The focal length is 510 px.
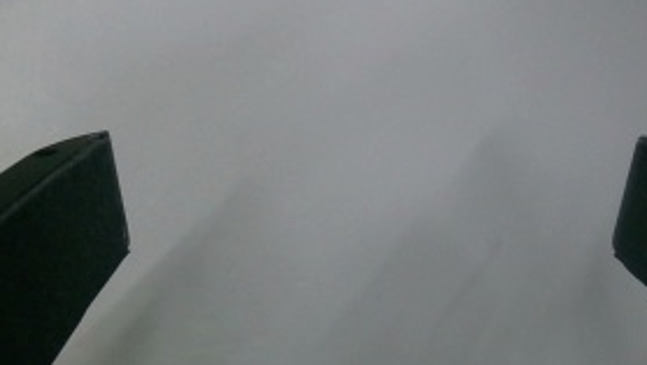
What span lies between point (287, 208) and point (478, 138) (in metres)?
0.05

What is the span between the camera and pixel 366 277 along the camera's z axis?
11.8cm

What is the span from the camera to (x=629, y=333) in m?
0.11

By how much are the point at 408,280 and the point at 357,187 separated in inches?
1.02

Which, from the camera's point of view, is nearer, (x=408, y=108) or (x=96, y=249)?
(x=96, y=249)

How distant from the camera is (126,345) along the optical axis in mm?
110

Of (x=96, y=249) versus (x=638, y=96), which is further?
(x=638, y=96)

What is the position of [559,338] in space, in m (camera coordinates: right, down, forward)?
(0.053, 0.035, 0.113)

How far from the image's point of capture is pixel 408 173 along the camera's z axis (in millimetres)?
129

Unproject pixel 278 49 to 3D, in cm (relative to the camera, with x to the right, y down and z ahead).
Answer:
(-1.3, -3.8, 14.3)

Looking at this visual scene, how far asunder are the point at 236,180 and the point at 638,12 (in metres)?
0.13

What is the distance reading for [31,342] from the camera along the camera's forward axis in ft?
0.22

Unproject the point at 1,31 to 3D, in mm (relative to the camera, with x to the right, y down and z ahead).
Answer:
(-91, -43, 142)

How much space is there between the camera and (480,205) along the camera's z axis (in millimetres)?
126

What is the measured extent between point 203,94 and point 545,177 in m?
0.09

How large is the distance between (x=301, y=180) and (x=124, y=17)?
0.07 m

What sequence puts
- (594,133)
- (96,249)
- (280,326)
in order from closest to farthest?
(96,249) → (280,326) → (594,133)

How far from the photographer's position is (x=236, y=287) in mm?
116

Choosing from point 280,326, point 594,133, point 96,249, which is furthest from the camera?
point 594,133

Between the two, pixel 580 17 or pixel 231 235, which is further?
pixel 580 17

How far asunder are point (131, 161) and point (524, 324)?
4.00 inches

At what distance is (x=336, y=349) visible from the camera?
111 mm

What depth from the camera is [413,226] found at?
12.3cm
